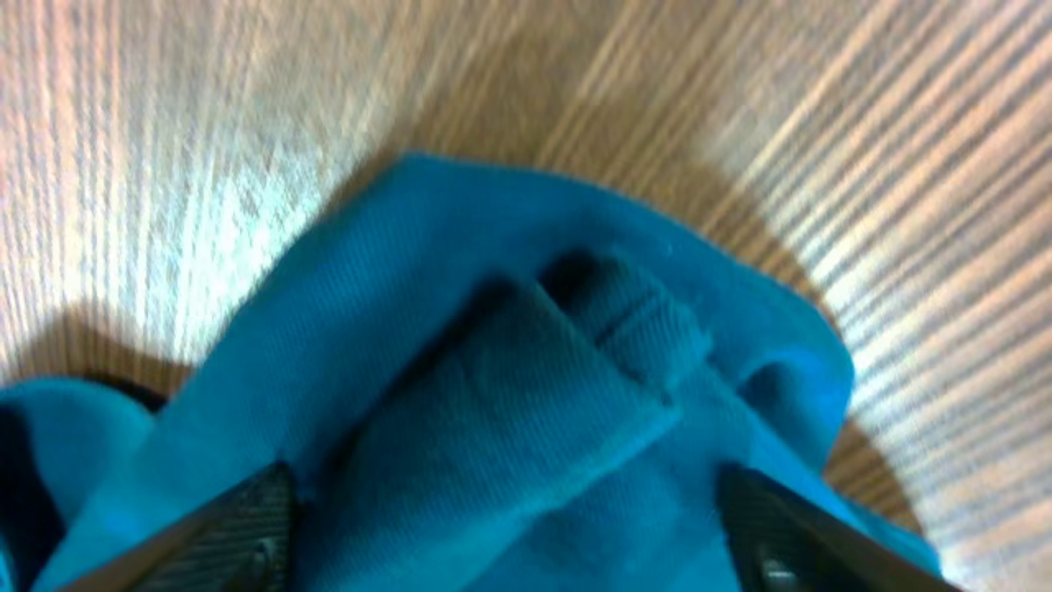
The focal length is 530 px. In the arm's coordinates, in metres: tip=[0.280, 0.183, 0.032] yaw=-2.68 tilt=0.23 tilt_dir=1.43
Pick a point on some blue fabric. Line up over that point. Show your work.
Blue fabric: pixel (502, 359)
Where the gripper would land: (519, 490)
Offset right in the picture ≈ -0.003 m
Offset up in the picture ≈ 0.030 m
Picture right, in the arm's axes = (cos(yaw), sin(yaw)) = (cos(-2.68), sin(-2.68)) = (-0.895, -0.445)
Picture up, in the arm's axes = (-sin(yaw), cos(yaw)) = (0.445, -0.895)
Move = offset right · picture right + offset up · picture up = -0.003 · (-0.895, -0.445) + 0.030 · (0.445, -0.895) = (0.016, -0.026) m
New position = tip + move = (0.280, 0.183) + (0.016, -0.026) = (0.296, 0.157) m
Distance to move = √(0.016² + (-0.026)²) = 0.031 m
Already lined up (within 0.02 m)? 0.031 ≥ 0.02, so no
